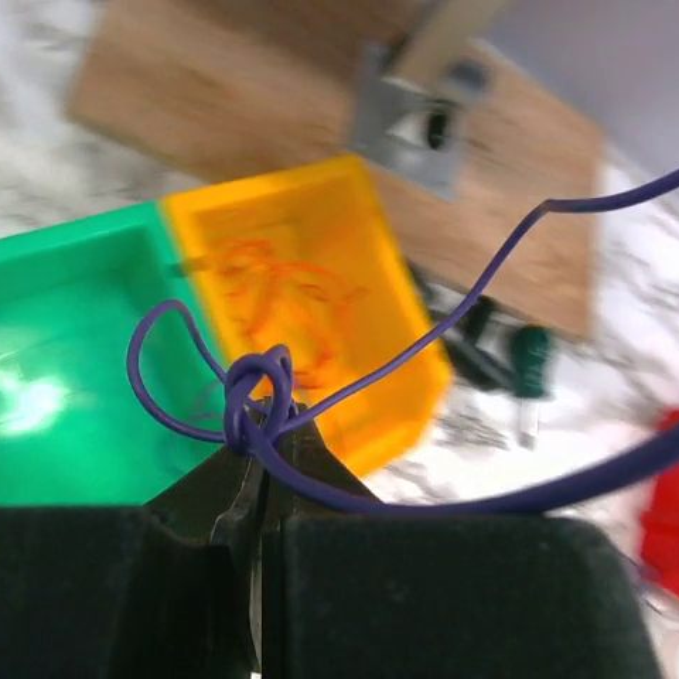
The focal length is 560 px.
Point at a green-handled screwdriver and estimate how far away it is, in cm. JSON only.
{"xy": [532, 340], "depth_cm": 42.4}
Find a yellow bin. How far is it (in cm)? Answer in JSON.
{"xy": [296, 265], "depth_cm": 36.5}
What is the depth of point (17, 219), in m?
0.30
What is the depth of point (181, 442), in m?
0.32
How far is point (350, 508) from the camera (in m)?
0.08
